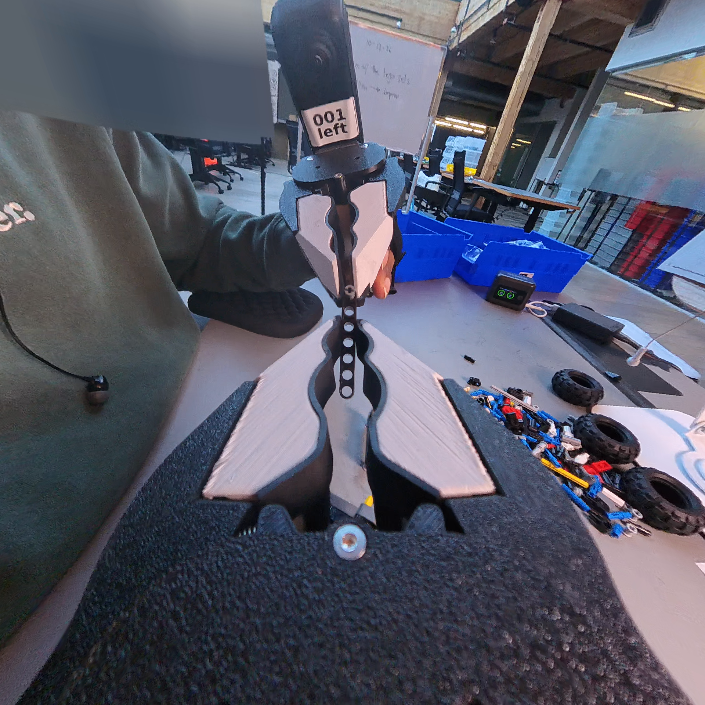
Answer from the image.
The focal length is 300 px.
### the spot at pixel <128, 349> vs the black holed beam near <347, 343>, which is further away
spot at pixel <128, 349>

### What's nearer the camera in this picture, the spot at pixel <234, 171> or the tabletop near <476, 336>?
tabletop near <476, 336>

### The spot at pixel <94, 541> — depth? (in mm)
181

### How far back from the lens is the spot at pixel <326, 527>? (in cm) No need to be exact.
21

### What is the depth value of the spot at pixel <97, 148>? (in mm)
245

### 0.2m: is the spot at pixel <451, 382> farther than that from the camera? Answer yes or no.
No.

